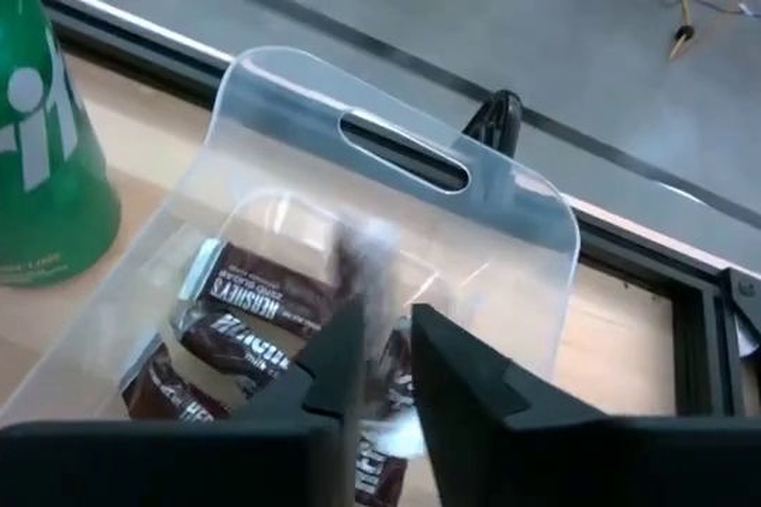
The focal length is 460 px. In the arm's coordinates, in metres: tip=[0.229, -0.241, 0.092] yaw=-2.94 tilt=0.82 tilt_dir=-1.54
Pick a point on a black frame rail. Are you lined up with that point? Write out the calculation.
Black frame rail: at (694, 282)
Where the gripper would land if it went straight down: (334, 394)
Error right in the picture ≈ 0.198 m
Error up in the picture ≈ 0.065 m
Picture right, in the arm's axes = (cos(yaw), sin(yaw)) = (cos(-2.94), sin(-2.94)) = (-0.980, -0.200)
Picture up, in the arm's axes = (-sin(yaw), cos(yaw)) = (0.200, -0.980)
Move = error right · picture right + error up · picture up = 0.198 · (-0.980, -0.200) + 0.065 · (0.200, -0.980) = (-0.181, -0.103) m
New position = tip + move = (0.229, -0.241) + (-0.181, -0.103) = (0.048, -0.344) m
Length of the move = √((-0.181)² + (-0.103)²) = 0.208 m
Lined up (within 0.02 m)? 0.208 ≥ 0.02, so no
